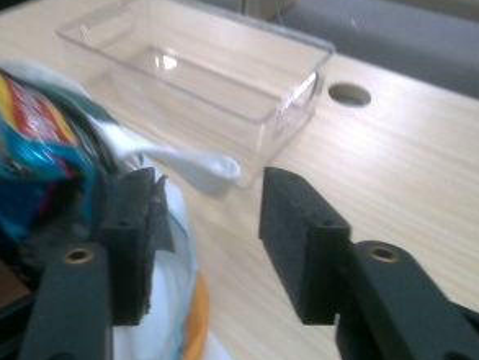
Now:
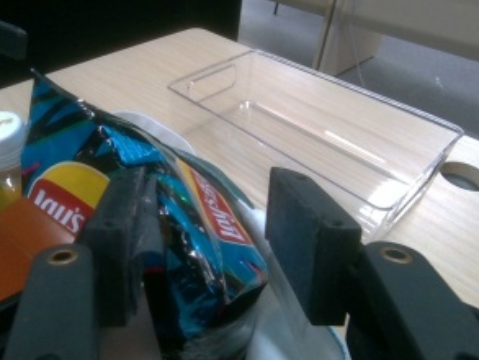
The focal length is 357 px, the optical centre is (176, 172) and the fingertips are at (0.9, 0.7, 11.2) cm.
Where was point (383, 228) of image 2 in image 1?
[270, 145]
